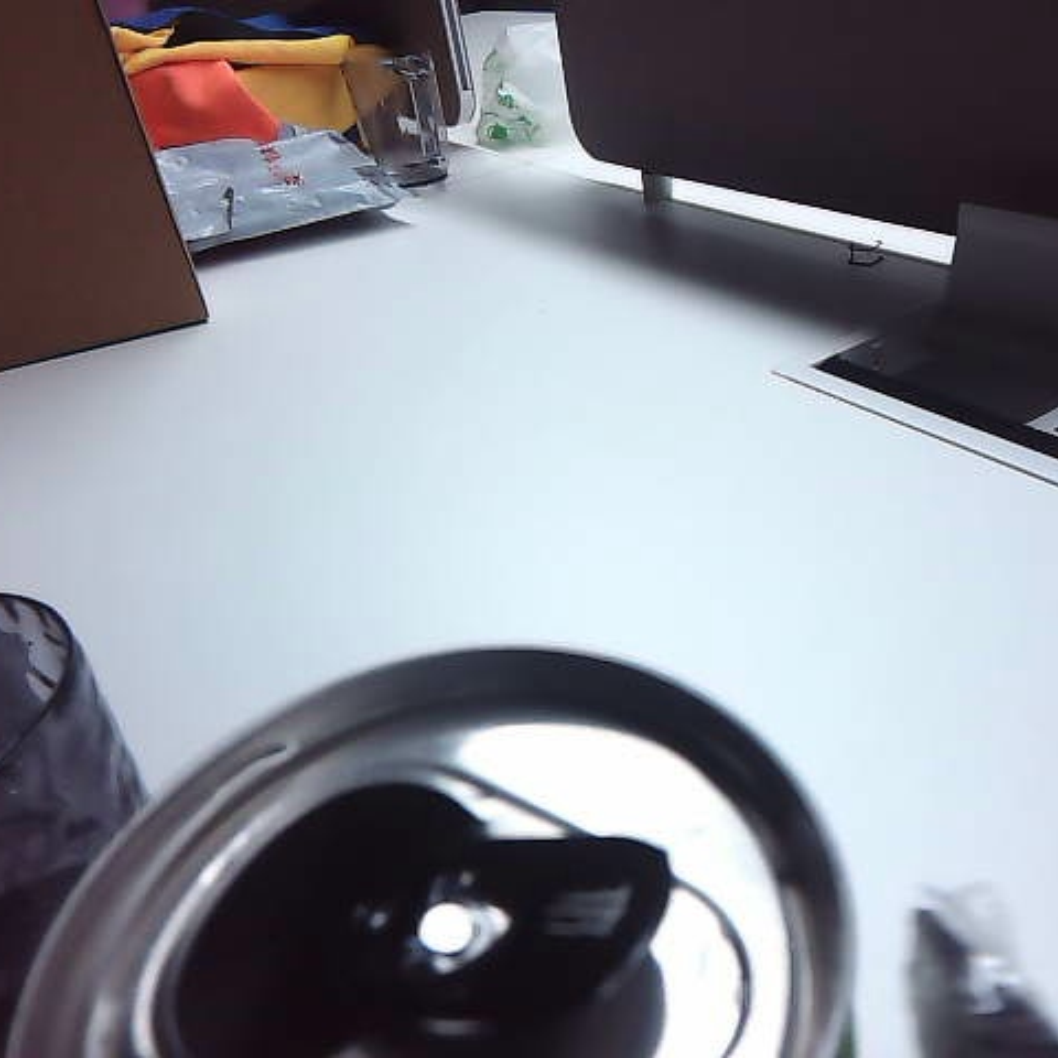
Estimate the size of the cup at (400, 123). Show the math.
Actual size ≈ 10.5 cm
Endpoints: (386, 58), (413, 183)
Apparent size = √((413 - 386)² + (183 - 58)²) = 128 px
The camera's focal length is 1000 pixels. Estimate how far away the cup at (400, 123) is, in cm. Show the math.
Depth = focal length × actual size / apparent size = 1000 × 10.5 / 128 = 82.0 cm
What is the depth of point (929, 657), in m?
0.293
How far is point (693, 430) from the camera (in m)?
0.432
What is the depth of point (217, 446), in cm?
47.7
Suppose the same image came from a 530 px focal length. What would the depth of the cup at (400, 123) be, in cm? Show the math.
Depth = focal length × actual size / apparent size = 530 × 10.5 / 128 = 43.5 cm
